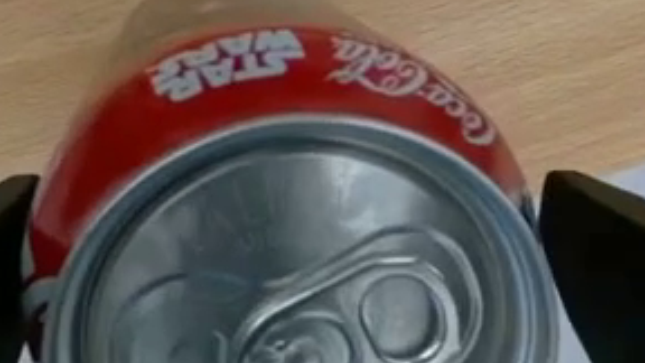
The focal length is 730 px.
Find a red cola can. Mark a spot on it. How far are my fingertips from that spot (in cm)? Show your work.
Where the fingertips would meet: at (295, 220), depth ≈ 10.9 cm
Red cola can: at (287, 296), depth ≈ 8.3 cm
Ahead = object depth - fingertip depth = 8.3 - 10.9 = -2.6 cm
Right of the fingertips ≈ -0.3 cm
Down from the fingertips ≈ 0.4 cm
Total distance = √(ahead² + right² + down²) = √((-2.6)² + (-0.3)² + 0.4²) = 2.6 cm
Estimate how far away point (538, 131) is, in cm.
20.3
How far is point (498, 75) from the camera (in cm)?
19.8
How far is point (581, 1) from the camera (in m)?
0.195
